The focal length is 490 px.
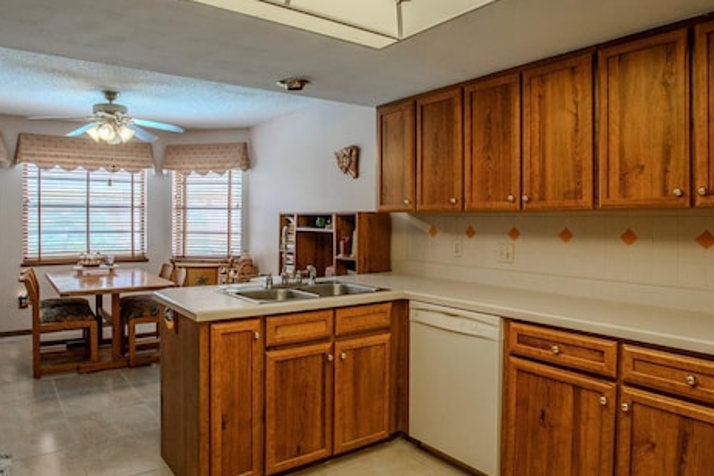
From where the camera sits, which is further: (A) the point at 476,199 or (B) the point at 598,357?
(A) the point at 476,199

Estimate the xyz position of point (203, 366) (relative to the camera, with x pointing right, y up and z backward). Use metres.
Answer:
(-0.71, -0.59, -2.27)

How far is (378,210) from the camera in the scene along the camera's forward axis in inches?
141

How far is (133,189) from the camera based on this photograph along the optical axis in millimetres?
6100

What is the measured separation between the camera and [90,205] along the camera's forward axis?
19.2 feet

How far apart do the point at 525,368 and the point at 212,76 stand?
231 cm

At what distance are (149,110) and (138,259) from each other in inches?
76.0

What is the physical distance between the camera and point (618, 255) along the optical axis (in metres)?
2.56

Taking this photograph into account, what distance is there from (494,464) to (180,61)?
2592 mm

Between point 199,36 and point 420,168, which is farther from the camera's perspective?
point 420,168

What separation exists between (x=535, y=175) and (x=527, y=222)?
43cm

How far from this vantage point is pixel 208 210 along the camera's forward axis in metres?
6.22

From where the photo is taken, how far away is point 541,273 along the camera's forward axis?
2899mm

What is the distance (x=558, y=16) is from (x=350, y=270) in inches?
94.0

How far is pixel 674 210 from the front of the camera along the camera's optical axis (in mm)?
2242

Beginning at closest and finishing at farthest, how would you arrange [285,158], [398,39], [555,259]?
[398,39], [555,259], [285,158]

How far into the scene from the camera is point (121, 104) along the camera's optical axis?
482 centimetres

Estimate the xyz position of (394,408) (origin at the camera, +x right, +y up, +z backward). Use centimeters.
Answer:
(22, -101, -297)

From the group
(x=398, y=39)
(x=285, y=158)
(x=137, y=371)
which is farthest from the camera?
(x=285, y=158)

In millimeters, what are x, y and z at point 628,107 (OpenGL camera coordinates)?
(1216, 587, -2244)

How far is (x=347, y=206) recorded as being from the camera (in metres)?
4.35

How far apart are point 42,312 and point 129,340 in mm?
820

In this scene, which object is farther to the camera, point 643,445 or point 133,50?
point 133,50
